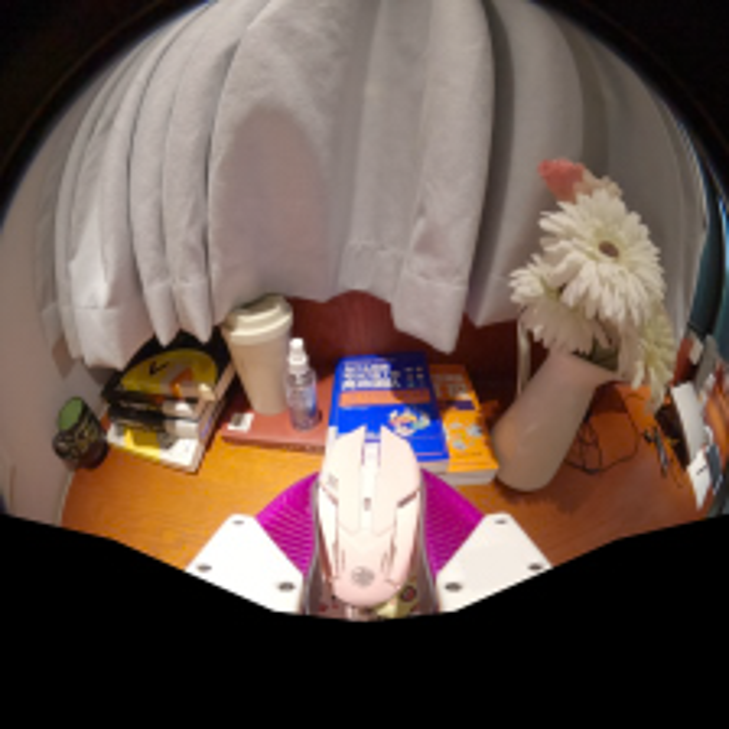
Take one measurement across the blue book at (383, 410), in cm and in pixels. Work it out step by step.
Real size ≈ 14.6 cm
Endpoints: (330, 410), (437, 410)
Apparent size = 437 - 330 = 107 px
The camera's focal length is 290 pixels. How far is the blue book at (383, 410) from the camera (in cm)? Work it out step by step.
Depth = focal length · real size / apparent size = 290 · 14.6 / 107 = 39.6 cm
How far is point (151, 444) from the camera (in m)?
0.32
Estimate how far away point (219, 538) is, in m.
0.08
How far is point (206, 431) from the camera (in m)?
0.36
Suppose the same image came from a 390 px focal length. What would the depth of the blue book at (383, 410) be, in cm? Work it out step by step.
Depth = focal length · real size / apparent size = 390 · 14.6 / 107 = 53.2 cm
